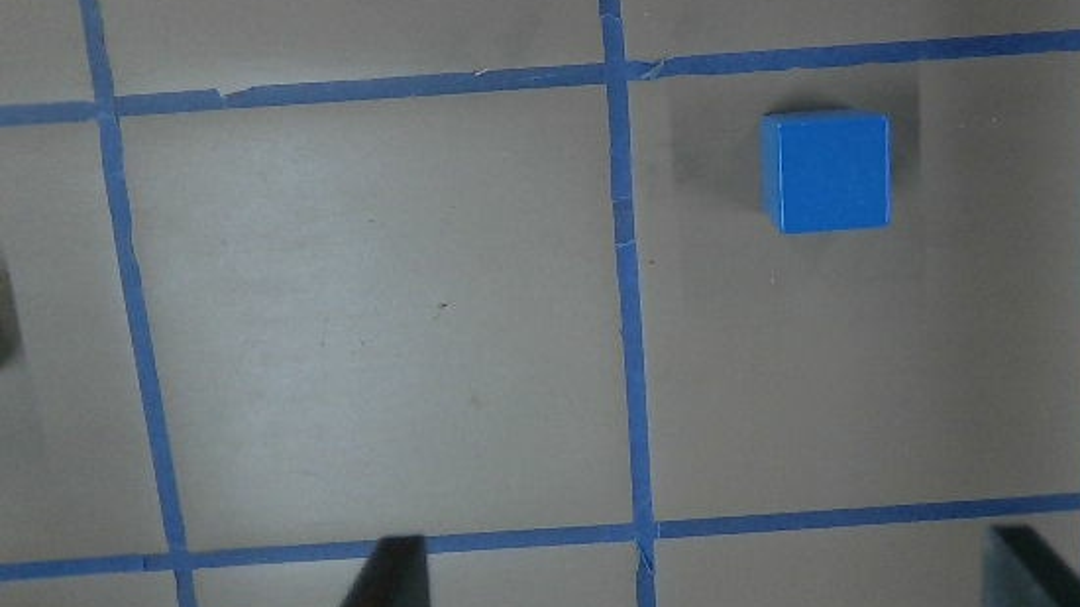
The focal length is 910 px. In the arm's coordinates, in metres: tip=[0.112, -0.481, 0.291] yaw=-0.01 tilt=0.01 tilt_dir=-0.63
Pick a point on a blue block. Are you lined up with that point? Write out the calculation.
Blue block: at (827, 158)
Where the gripper would land: (652, 269)
Gap right in the picture ≈ 0.075 m
Gap up in the picture ≈ 0.056 m
Picture right, in the arm's axes = (cos(yaw), sin(yaw)) = (cos(-0.01), sin(-0.01)) = (1.000, -0.010)
Picture up, in the arm's axes = (-sin(yaw), cos(yaw)) = (0.010, 1.000)
Move = gap right × picture right + gap up × picture up = 0.075 × (1.000, -0.010) + 0.056 × (0.010, 1.000) = (0.076, 0.055) m
Target = tip + move = (0.112, -0.481) + (0.076, 0.055) = (0.188, -0.426) m
Distance to move = √(0.076² + 0.055²) = 0.094 m
Lined up (within 0.02 m)? 0.094 ≥ 0.02, so no
